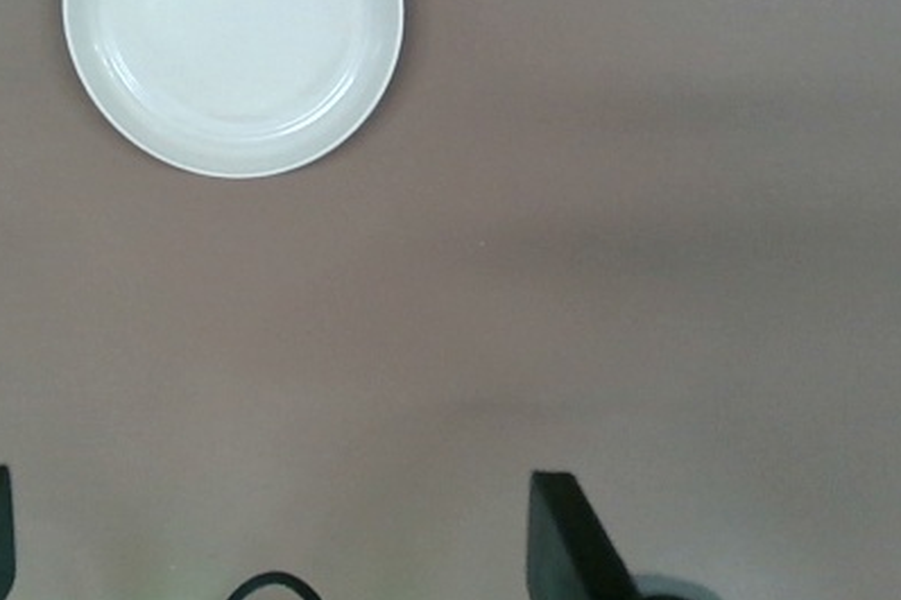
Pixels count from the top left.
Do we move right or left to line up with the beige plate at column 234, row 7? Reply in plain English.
For the beige plate at column 234, row 7, it's left.
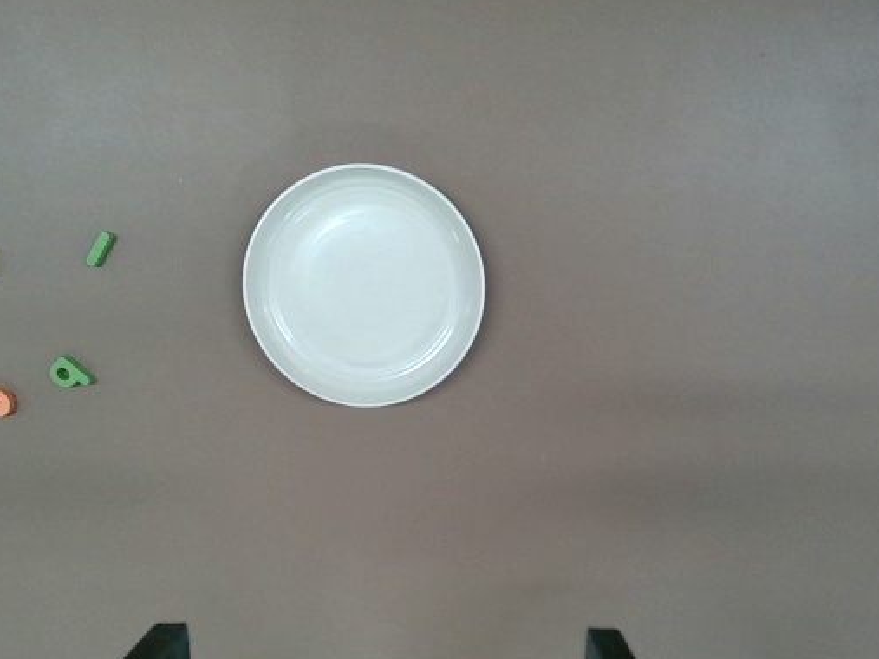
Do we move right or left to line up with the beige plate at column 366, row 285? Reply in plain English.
For the beige plate at column 366, row 285, it's left.
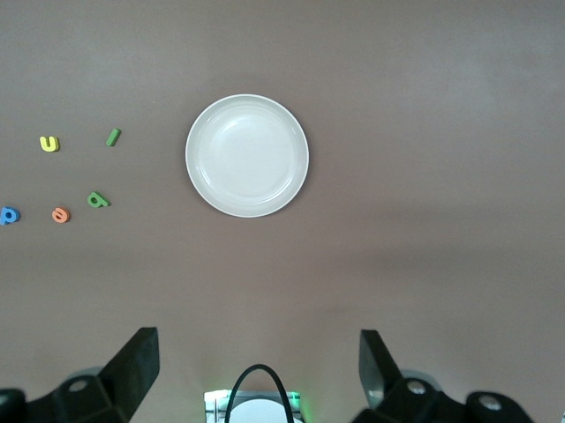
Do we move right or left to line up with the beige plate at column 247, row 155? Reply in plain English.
For the beige plate at column 247, row 155, it's left.
